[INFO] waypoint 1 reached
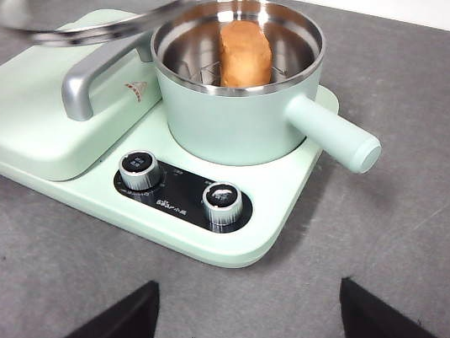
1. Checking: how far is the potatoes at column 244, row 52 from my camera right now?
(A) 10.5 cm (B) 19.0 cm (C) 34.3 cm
(C) 34.3 cm
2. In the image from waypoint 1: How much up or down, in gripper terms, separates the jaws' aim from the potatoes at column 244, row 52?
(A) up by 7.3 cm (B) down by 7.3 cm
(A) up by 7.3 cm
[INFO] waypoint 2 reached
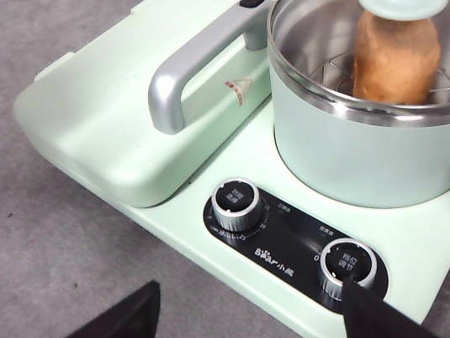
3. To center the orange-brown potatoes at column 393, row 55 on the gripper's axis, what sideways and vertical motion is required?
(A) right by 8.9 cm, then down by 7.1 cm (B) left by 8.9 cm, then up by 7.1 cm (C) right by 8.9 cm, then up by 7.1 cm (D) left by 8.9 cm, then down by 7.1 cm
(C) right by 8.9 cm, then up by 7.1 cm
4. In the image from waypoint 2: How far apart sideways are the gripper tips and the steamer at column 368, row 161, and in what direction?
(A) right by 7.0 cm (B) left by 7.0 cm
(A) right by 7.0 cm
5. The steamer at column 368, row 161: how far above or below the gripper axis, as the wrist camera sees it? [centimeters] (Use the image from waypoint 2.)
up by 1.2 cm
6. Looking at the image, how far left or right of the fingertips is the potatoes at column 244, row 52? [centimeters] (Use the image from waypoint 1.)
left by 0.5 cm
